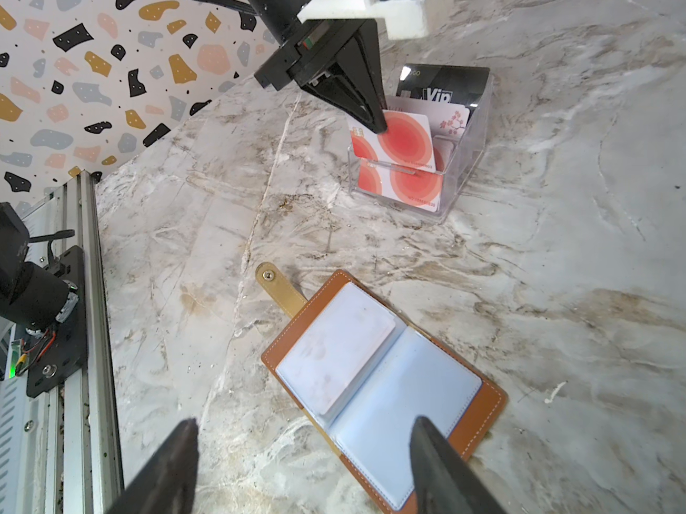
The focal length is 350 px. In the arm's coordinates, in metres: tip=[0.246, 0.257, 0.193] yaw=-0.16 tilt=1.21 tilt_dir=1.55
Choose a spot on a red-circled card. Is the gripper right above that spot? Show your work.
Red-circled card: at (405, 141)
Where the gripper would land: (394, 507)
Offset right in the picture ≈ 0.061 m
Offset up in the picture ≈ 0.235 m
Picture right, in the arm's axes = (cos(yaw), sin(yaw)) = (cos(-0.16), sin(-0.16)) = (0.987, -0.159)
Picture up, in the arm's axes = (-sin(yaw), cos(yaw)) = (0.159, 0.987)
Move = offset right · picture right + offset up · picture up = 0.061 · (0.987, -0.159) + 0.235 · (0.159, 0.987) = (0.098, 0.222) m
Target = tip + move = (0.246, 0.257) + (0.098, 0.222) = (0.344, 0.479) m
Length of the move = √(0.098² + 0.222²) = 0.243 m
Lined up (within 0.02 m)? 0.243 ≥ 0.02, so no
